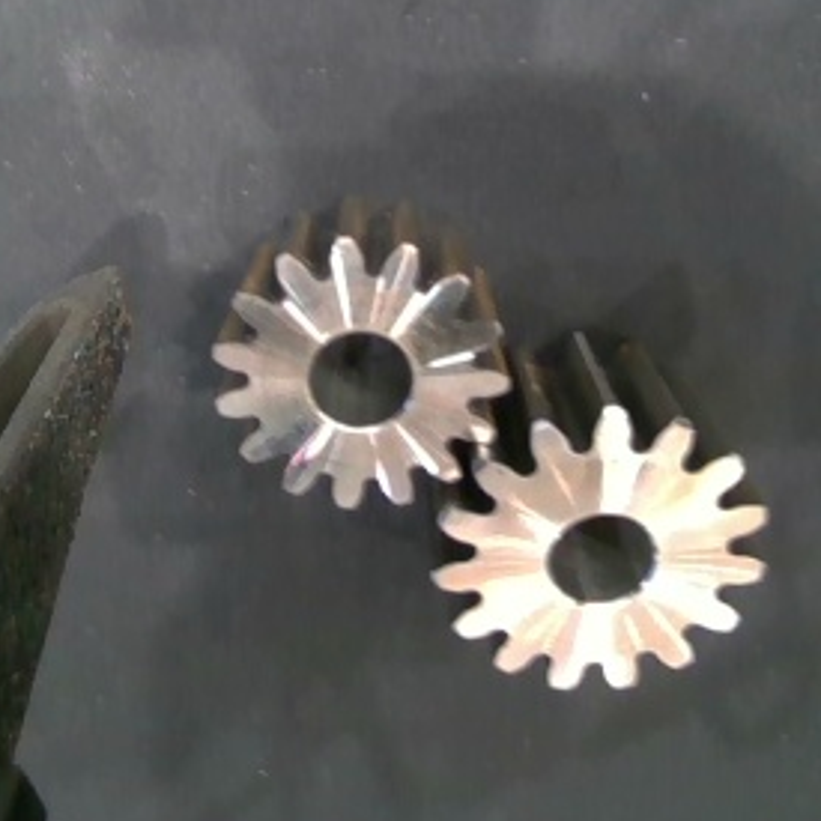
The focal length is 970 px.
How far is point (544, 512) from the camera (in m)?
0.141
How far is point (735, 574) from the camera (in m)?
0.146
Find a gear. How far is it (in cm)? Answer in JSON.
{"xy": [598, 547], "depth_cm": 15.1}
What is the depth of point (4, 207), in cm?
15.3
